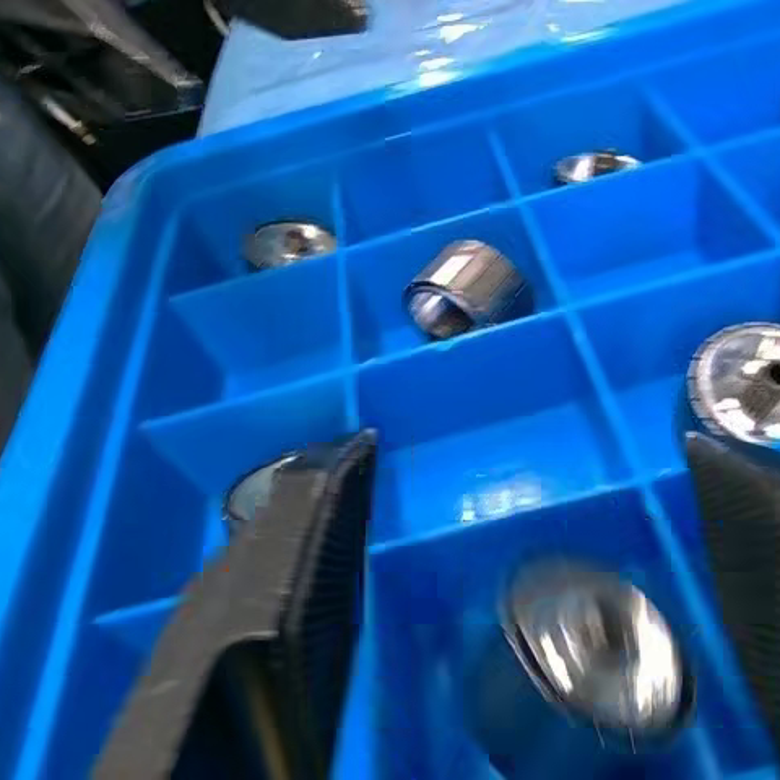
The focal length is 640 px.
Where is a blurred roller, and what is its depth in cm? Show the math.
Pixel: (593, 649)
Opposite edges: (535, 560), (660, 735)
Span in pixels = √((660 − 535)² + (735 − 560)²) = 215 px
True span ≈ 3.2 cm
Distance = focal length × true span ÷ span in pixels = 640 × 3.2 ÷ 215 = 9.5 cm
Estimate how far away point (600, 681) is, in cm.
9.6
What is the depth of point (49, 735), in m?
0.099
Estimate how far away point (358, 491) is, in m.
0.092
